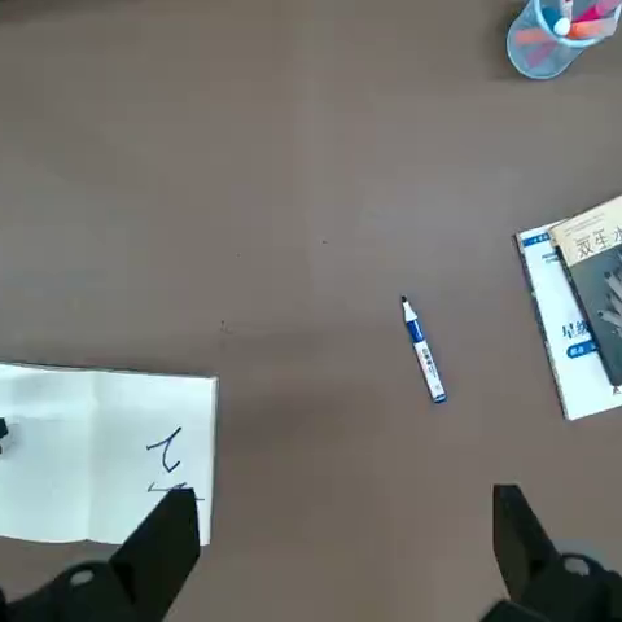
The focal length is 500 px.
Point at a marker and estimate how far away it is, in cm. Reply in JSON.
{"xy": [411, 320], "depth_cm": 60.5}
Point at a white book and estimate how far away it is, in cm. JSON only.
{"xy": [100, 441], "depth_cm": 59.9}
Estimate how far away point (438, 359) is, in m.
0.616
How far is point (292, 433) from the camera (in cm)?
61.7
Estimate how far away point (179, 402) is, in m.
0.602
